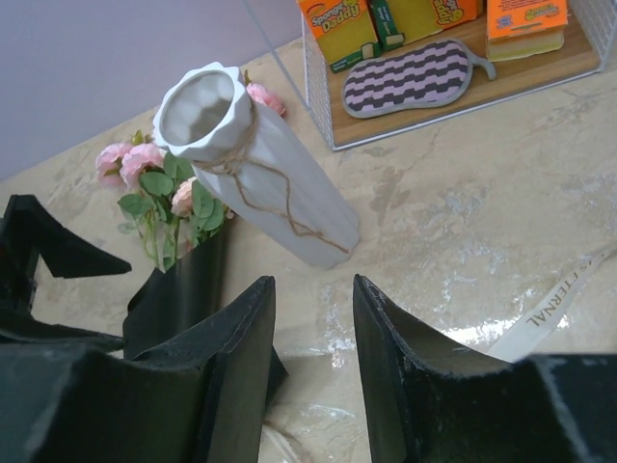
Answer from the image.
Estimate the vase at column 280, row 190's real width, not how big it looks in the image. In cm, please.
7.2
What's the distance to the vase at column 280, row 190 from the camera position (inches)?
11.0
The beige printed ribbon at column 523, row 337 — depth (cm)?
32.9
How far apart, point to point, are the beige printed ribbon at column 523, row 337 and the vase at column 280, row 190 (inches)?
9.7
